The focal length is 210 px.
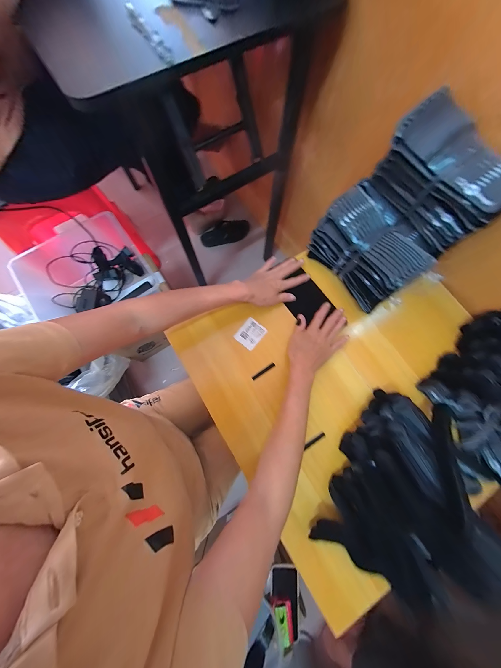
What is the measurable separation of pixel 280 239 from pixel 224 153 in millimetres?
596

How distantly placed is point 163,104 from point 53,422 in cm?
66.1

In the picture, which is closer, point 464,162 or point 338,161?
point 464,162

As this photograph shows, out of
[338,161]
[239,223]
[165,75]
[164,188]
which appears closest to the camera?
[165,75]

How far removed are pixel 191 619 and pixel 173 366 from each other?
803 millimetres

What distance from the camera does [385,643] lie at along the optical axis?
0.64m

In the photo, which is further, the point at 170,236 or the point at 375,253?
the point at 170,236

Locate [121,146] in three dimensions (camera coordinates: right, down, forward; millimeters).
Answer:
(-342, -499, 566)

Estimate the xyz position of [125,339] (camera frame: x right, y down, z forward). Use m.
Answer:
(-0.189, 0.008, 0.323)

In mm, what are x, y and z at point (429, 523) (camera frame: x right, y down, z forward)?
(253, 267, 301)

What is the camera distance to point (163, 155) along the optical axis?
64.6 centimetres

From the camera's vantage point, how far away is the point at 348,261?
42.8 centimetres

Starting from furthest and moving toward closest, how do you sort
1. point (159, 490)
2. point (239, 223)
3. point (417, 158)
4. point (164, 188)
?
point (239, 223) → point (164, 188) → point (417, 158) → point (159, 490)

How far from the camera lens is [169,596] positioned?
0.18 metres

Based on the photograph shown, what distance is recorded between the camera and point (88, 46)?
47.6cm

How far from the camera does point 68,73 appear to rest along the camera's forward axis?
1.676ft

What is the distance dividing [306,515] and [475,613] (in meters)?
0.73

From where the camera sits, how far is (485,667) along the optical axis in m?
0.50

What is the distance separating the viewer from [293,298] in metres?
0.46

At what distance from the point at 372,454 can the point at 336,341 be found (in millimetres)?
209

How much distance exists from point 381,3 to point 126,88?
53.0 centimetres

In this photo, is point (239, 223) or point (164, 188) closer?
point (164, 188)

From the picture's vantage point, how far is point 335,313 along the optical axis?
1.496 feet
